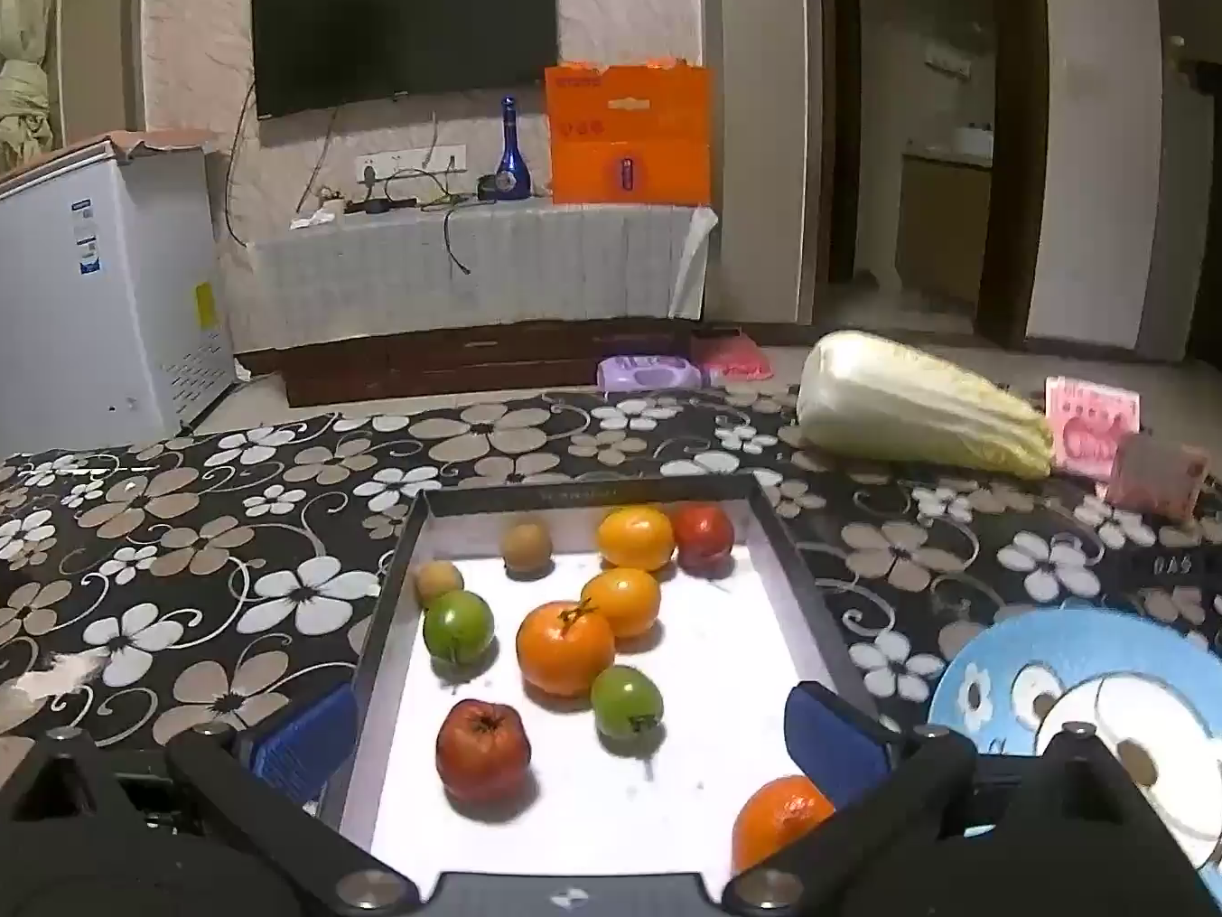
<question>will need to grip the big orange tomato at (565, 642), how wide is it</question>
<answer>3.8 centimetres.</answer>
